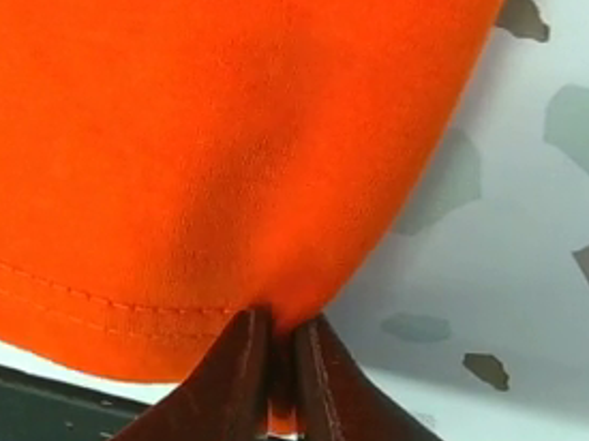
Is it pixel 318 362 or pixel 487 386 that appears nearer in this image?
pixel 318 362

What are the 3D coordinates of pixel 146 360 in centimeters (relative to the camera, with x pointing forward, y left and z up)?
(15.1, 2.7, -2.5)

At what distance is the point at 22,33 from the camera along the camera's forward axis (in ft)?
0.405

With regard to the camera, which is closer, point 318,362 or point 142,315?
point 318,362

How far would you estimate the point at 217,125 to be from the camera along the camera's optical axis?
123mm

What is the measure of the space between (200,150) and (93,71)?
0.019 m

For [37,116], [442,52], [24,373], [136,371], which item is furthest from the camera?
[24,373]

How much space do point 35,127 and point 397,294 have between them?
0.211ft

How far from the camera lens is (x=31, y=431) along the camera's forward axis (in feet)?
0.608

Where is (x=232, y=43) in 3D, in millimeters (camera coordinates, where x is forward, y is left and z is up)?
(116, 9, 24)

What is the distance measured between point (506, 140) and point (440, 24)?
0.070 feet

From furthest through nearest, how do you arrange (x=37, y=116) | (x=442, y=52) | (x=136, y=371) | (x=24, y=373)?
1. (x=24, y=373)
2. (x=136, y=371)
3. (x=37, y=116)
4. (x=442, y=52)

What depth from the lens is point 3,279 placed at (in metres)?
0.150

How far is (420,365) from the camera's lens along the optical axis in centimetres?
15.0

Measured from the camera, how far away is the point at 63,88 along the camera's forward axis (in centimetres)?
12.7

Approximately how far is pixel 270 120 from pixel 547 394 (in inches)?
2.75

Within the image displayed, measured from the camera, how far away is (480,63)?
0.114 m

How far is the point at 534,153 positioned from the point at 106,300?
2.95 inches

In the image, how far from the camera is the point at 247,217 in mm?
131

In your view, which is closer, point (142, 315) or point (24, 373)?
point (142, 315)

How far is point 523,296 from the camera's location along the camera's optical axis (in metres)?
0.135

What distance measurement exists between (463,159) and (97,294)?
66mm

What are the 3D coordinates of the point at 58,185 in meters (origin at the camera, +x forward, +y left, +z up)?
(0.136, 0.038, 0.006)
